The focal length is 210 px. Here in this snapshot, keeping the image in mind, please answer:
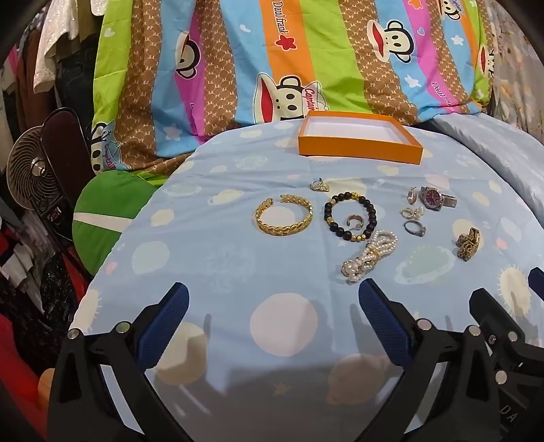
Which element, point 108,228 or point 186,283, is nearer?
point 186,283

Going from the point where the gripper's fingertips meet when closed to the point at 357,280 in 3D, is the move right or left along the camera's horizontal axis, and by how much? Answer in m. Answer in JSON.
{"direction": "right", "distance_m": 0.066}

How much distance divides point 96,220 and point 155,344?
482 millimetres

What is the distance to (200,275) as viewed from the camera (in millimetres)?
173

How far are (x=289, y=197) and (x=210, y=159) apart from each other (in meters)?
0.201

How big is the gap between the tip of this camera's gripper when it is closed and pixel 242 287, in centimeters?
4.1

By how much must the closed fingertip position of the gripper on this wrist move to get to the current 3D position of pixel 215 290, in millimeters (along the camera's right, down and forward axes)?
(-46, 22, 30)

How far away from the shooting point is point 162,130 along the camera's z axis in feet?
1.744

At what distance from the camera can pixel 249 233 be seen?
8.10 inches

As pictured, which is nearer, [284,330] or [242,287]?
[284,330]

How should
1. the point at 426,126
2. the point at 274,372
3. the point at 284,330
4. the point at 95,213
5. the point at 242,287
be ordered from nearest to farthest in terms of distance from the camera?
the point at 274,372 < the point at 284,330 < the point at 242,287 < the point at 95,213 < the point at 426,126

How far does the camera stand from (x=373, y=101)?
0.492m

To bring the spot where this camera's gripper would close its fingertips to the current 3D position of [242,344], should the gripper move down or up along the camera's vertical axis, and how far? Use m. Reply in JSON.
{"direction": "down", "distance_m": 0.050}

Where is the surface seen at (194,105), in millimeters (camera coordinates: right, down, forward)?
(-253, -379, 575)

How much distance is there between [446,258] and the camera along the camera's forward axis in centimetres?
14.2

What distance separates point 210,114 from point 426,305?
674mm

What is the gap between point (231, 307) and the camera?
148mm

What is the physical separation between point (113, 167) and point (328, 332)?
60.6cm

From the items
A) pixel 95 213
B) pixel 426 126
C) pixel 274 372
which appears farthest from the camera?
pixel 426 126

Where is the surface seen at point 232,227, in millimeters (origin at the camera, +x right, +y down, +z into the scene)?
(-41, 7, 216)

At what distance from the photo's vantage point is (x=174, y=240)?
0.211 metres

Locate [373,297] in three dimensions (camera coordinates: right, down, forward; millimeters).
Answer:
(51, 39, 92)

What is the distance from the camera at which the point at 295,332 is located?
127 mm

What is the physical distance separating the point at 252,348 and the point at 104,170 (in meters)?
0.582

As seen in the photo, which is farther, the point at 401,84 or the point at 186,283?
the point at 401,84

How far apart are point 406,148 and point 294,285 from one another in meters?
0.275

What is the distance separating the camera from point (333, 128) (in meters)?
0.416
